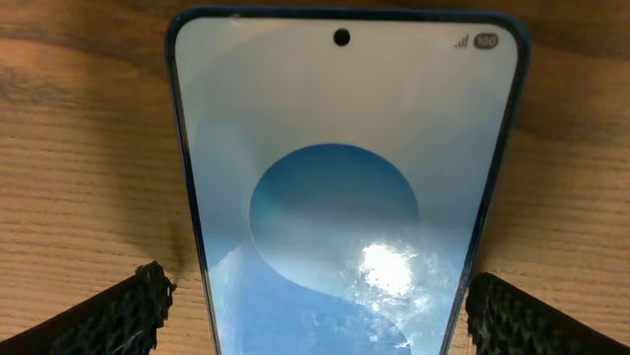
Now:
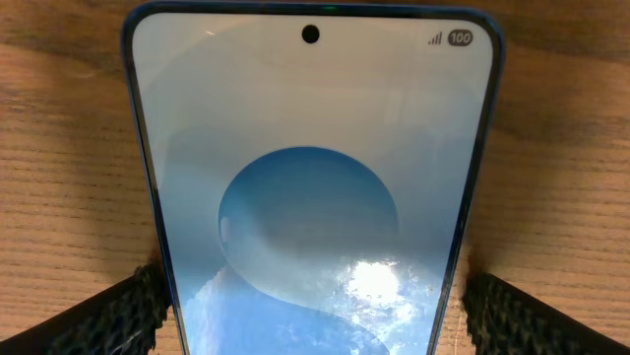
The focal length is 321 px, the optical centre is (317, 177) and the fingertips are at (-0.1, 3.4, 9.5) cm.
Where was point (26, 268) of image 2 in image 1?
[71, 251]
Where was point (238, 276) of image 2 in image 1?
[264, 262]
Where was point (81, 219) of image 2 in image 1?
[121, 207]
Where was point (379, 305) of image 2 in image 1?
[398, 294]
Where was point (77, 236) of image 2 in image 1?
[117, 223]
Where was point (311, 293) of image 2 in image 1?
[333, 281]
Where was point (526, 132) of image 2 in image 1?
[547, 132]
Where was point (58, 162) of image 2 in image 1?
[103, 154]
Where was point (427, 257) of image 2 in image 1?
[447, 250]
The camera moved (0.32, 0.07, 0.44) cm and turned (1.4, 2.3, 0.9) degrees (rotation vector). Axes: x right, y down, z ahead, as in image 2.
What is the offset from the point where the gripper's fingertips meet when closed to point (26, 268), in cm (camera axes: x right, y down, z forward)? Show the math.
In image 1: (71, 251)
Lens distortion: small
Corrected for the turn = (71, 251) rotated by (-1.4, -2.3, -0.9) degrees = (50, 266)
Shift in x = 50 - 26 = 24 px
Pixels from centre = 50 - 317 = -267 px
Depth = (focal length · move right - pixels from centre · move ahead) / shift = (321 · 0.32 - (-267) · 0.44) / 24 = (102.72 - (-117.48)) / 24 = 220.2 / 24 = 9.2 cm
Right of the camera = (x - centre x) · depth / focal length = (26 - 317) · 9.2 / 321 = -8.3 cm
Down from the camera = (y - centre y) · depth / focal length = (268 - 177) · 9.2 / 321 = 2.6 cm
Offset = (right, down, depth) - fingertips = (-8.3, 2.6, 9.2) - (-0.1, 3.4, 9.5) = (-8.2, -0.8, -0.3) cm
Between the fingers? no
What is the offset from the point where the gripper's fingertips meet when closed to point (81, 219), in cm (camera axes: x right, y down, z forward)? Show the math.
In image 1: (121, 207)
Lens distortion: small
Corrected for the turn = (121, 207) rotated by (-1.4, -2.3, -0.9) degrees = (103, 219)
Shift in x = 103 - 81 = 22 px
Pixels from centre = 103 - 317 = -214 px
Depth = (focal length · move right - pixels from centre · move ahead) / shift = (321 · 0.32 - (-214) · 0.44) / 22 = (102.72 - (-94.16)) / 22 = 196.88 / 22 = 8.9 cm
Right of the camera = (x - centre x) · depth / focal length = (81 - 317) · 8.9 / 321 = -6.5 cm
Down from the camera = (y - centre y) · depth / focal length = (219 - 177) · 8.9 / 321 = 1.2 cm
Offset = (right, down, depth) - fingertips = (-6.5, 1.2, 8.9) - (-0.1, 3.4, 9.5) = (-6.4, -2.2, -0.6) cm
Between the fingers? no
